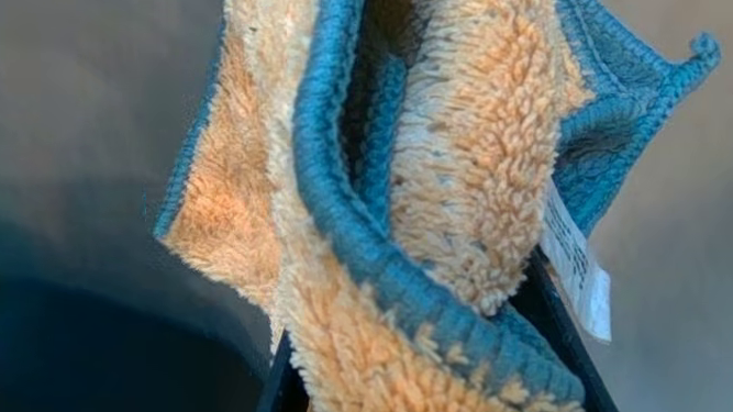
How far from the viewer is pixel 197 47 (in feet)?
1.293

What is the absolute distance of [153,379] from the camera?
437mm

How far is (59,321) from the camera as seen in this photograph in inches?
17.47

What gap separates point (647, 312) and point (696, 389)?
0.126 meters

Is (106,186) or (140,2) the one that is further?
(106,186)

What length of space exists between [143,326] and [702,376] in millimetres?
460

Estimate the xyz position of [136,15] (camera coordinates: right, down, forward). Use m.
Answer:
(-0.122, -0.101, 0.381)

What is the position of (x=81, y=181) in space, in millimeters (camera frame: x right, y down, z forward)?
(-184, -15, 457)

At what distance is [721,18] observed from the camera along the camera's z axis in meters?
0.381

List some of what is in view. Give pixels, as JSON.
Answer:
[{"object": "cloth", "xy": [411, 210]}]

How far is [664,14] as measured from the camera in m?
0.380

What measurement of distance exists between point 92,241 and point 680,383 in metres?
0.494

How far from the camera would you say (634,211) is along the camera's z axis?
1.552 feet

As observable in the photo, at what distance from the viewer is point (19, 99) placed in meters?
0.417

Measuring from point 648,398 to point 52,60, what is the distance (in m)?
0.541

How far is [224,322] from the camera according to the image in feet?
1.790

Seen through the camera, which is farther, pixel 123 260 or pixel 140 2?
pixel 123 260
